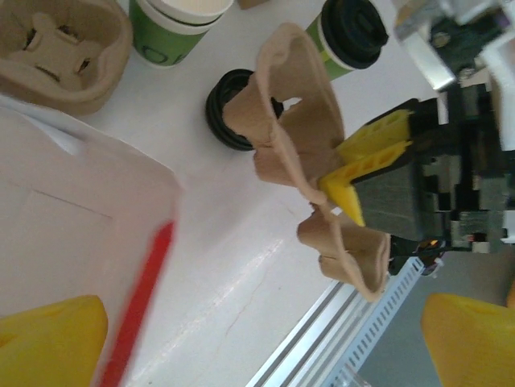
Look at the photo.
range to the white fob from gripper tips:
no white fob visible
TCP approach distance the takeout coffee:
32 centimeters
